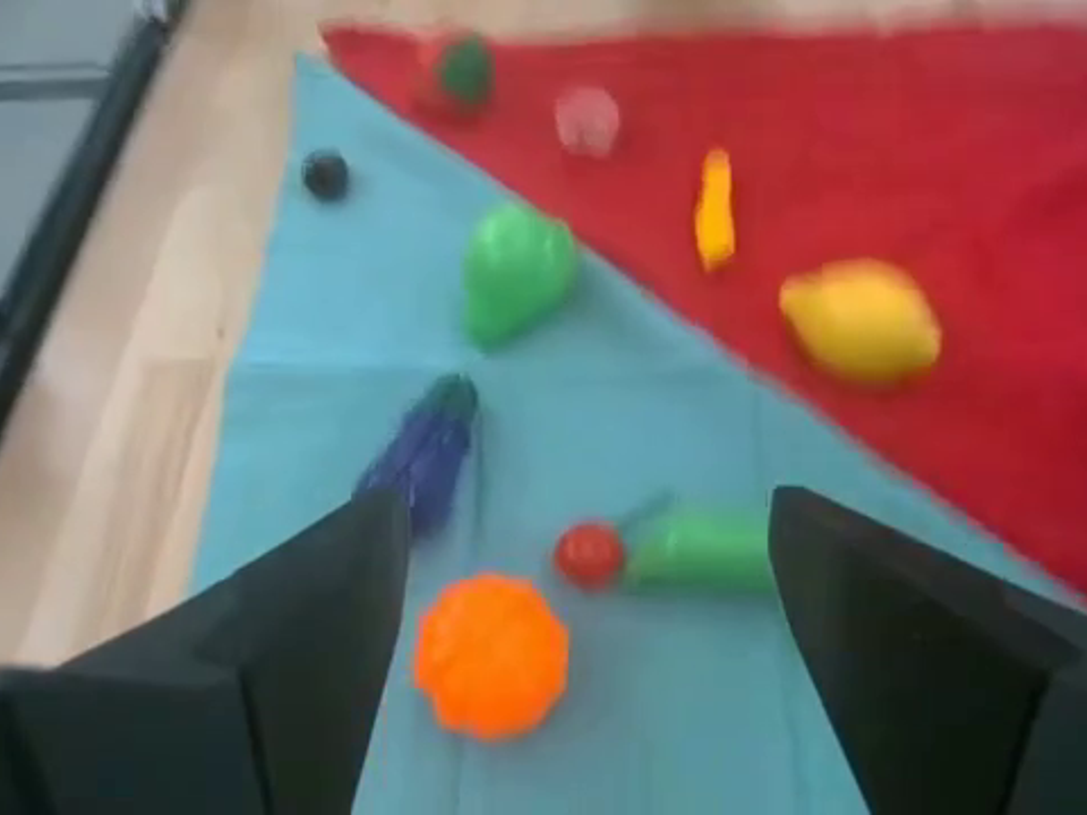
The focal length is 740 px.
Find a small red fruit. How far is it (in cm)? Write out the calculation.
Location: (589, 544)
Opposite edges: (553, 556), (623, 556)
Apparent size = 623 − 553 = 70 px
Physical size ≈ 2.5 cm
Distance = focal length × physical size ÷ apparent size = 740 × 2.5 ÷ 70 = 26.4 cm
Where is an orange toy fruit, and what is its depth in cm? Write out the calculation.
Location: (490, 671)
Opposite edges: (491, 573), (491, 739)
Apparent size = 739 − 573 = 166 px
Physical size ≈ 5.1 cm
Distance = focal length × physical size ÷ apparent size = 740 × 5.1 ÷ 166 = 22.7 cm
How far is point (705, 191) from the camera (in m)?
0.35
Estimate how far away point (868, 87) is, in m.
0.39
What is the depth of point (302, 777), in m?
0.07
